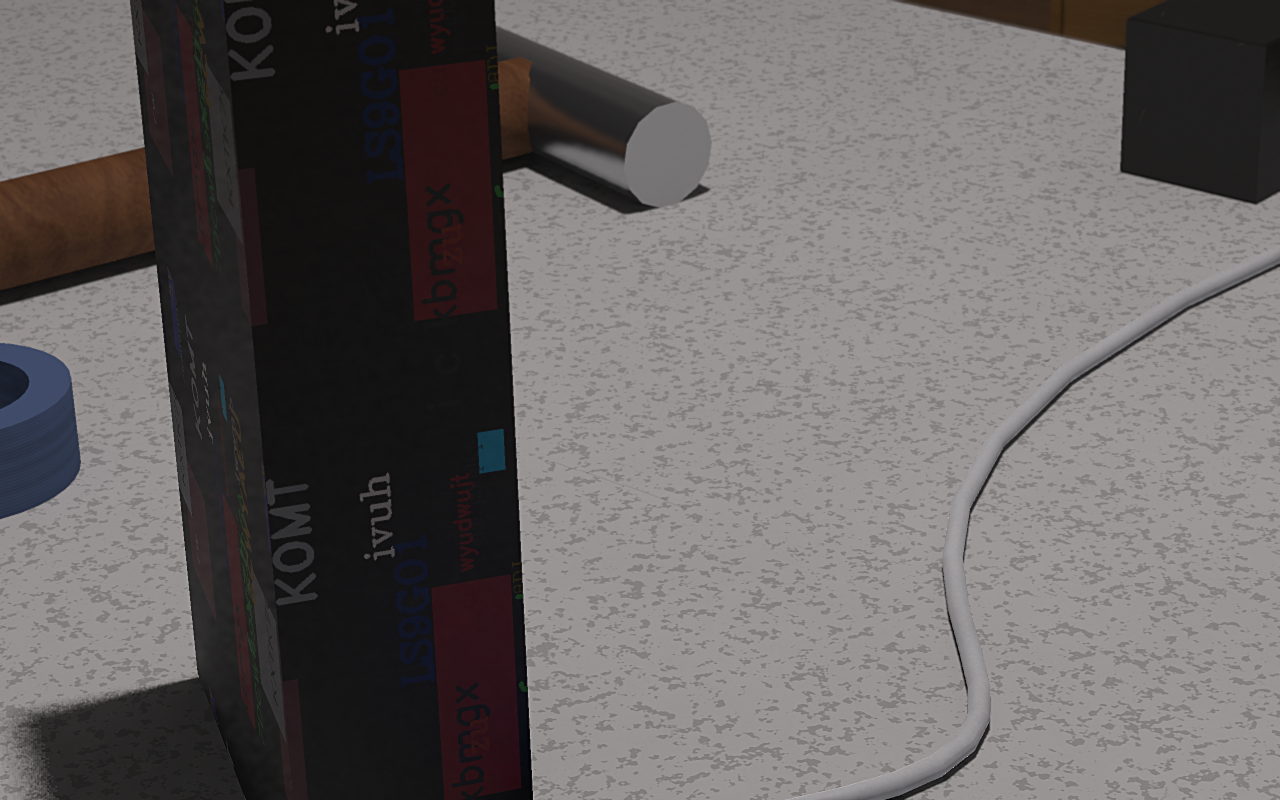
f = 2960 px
which of the spot at (512,475) and the spot at (148,691) does the camera see from farther away The spot at (148,691).
Looking at this photo, is the spot at (222,660) farther from the camera than the spot at (418,464)? Yes.
Measure how far the spot at (222,660) and the spot at (418,464) are from each other. 8.7 centimeters.
Depth reading at the spot at (515,793)? 44.6 centimeters.
Guess how far the spot at (489,735) is from the lens. 44.1 centimeters.
Determine whether the spot at (1157,205) is located at a distance greater than 150 centimeters from the camera. No.
